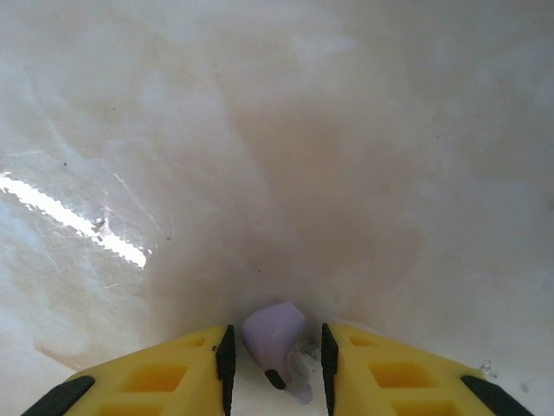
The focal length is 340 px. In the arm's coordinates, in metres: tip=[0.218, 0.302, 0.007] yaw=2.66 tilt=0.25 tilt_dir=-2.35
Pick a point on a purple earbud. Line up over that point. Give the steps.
Purple earbud: pixel (270, 333)
Going straight down, the gripper lands at: (279, 340)
Offset right in the image ≈ -0.002 m
Offset up in the image ≈ 0.004 m
Image right, in the arm's axes = (cos(yaw), sin(yaw)) = (cos(2.66), sin(2.66)) = (-0.886, 0.463)
Image up, in the arm's axes = (-sin(yaw), cos(yaw)) = (-0.463, -0.886)
Move = offset right * image right + offset up * image up = -0.002 * (-0.886, 0.463) + 0.004 * (-0.463, -0.886) = (0.000, -0.004) m
Target = tip + move = (0.218, 0.302) + (0.000, -0.004) = (0.218, 0.298) m
Distance to move = sqrt(0.000^2 + (-0.004)^2) = 0.004 m
Lined up before the move (within 0.02 m)? 0.004 < 0.02, so yes
